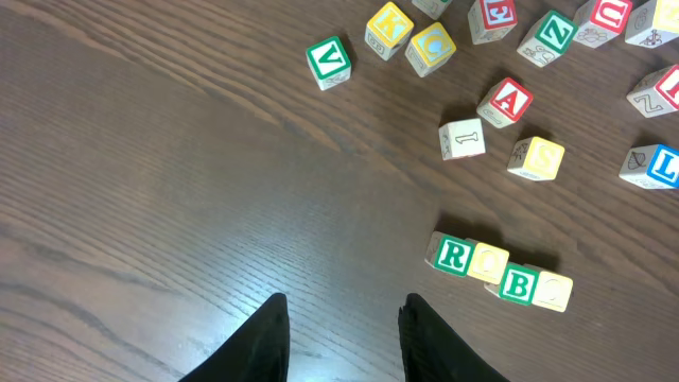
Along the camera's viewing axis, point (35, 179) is 12.6 in out.
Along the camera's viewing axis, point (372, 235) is 12.7 in out.
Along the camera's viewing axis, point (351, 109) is 12.7 in out.
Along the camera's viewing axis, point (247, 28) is 12.7 in out.
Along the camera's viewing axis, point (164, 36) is 12.7 in out.
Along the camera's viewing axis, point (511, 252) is 12.7 in out.
